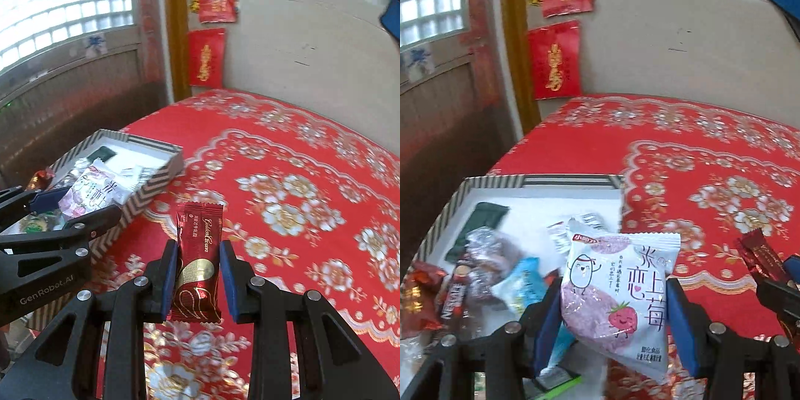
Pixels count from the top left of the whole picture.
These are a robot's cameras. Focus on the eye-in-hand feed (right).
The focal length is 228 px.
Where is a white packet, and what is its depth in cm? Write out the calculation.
Pixel: (618, 295)
Opposite edges: (560, 294), (667, 306)
Size in pixels = sqrt((667 - 560)^2 + (306 - 294)^2) = 108 px
Real size ≈ 5.1 cm
Distance from the camera = focal length * real size / size in pixels = 228 * 5.1 / 108 = 10.8 cm
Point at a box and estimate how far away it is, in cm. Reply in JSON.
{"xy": [494, 183], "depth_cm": 27.2}
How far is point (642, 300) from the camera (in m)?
0.103
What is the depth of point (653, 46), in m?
0.489
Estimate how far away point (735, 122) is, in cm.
48.5
